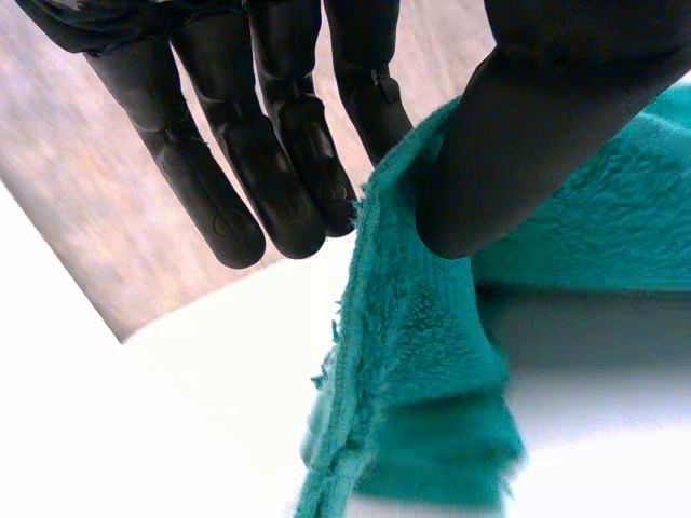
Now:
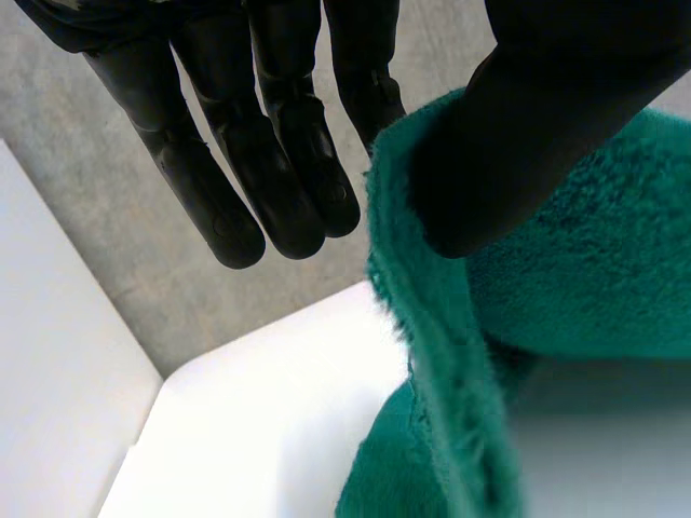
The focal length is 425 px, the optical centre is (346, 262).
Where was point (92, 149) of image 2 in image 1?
[27, 86]
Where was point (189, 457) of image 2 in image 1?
[134, 417]
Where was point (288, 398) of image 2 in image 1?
[246, 353]
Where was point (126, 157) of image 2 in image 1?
[68, 96]
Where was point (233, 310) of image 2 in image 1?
[195, 269]
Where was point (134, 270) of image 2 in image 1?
[83, 225]
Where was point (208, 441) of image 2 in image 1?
[157, 401]
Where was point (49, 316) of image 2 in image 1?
out of view
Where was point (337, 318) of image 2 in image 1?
[305, 273]
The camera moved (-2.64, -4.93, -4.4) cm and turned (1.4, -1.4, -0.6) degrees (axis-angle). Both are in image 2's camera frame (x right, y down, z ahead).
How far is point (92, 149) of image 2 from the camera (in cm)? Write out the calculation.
In image 1: (27, 86)
Lens distortion: small
Corrected for the turn = (27, 86) rotated by (-1.4, 1.4, 0.6) degrees = (48, 98)
Parallax in y = 98 - 149 = -51 px
Pixels from centre = 98 - 262 = -164 px
Depth = (focal length * move down - pixels from centre * move ahead) / parallax = (425 * (-4.93) - (-164) * (-4.4)) / (-51) = (-2095.25 - 721.6) / (-51) = -2816.85 / (-51) = 55.2 cm
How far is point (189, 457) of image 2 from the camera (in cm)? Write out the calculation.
In image 1: (134, 417)
Lens distortion: small
Corrected for the turn = (134, 417) rotated by (-1.4, 1.4, 0.6) degrees = (143, 425)
Parallax in x = 143 - 189 = -46 px
Pixels from centre = 143 - 346 = -203 px
Depth = (focal length * move right - pixels from centre * move ahead) / parallax = (425 * (-2.64) - (-203) * (-4.4)) / (-46) = (-1122 - 893.2) / (-46) = -2015.2 / (-46) = 43.8 cm
